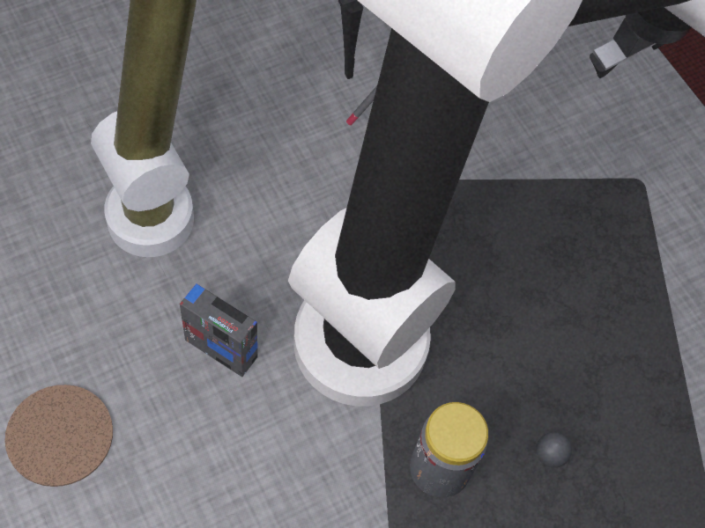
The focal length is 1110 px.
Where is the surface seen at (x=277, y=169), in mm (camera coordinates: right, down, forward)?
(-84, -106, 1239)

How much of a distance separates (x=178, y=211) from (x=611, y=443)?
505 millimetres

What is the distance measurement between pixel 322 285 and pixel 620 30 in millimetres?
407

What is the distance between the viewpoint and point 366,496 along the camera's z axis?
1072 mm

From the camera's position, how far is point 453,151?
0.798 meters

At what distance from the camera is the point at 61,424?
1.080m

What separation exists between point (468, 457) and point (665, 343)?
31.3 cm

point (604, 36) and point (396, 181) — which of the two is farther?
point (604, 36)

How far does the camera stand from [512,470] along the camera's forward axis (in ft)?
3.592

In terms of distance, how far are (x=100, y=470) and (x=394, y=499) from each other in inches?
11.21

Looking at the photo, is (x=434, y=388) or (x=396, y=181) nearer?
(x=396, y=181)

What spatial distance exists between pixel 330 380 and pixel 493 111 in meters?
0.407

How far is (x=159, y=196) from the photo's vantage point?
1089mm

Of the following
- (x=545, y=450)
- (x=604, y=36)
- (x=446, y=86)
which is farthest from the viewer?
(x=604, y=36)

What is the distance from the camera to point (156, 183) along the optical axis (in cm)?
106.6

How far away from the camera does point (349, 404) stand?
1.109 meters

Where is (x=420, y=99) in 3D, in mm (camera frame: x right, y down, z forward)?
(46, -111, 749)

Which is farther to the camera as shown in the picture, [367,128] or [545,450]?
[545,450]

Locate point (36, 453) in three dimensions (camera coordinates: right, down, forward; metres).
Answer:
(-0.304, 0.183, 1.065)

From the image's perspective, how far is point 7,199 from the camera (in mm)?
1197

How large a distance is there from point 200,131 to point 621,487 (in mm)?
597

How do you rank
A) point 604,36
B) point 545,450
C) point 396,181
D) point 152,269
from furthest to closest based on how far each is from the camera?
point 604,36
point 152,269
point 545,450
point 396,181

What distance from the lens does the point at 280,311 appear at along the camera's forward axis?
1158 mm
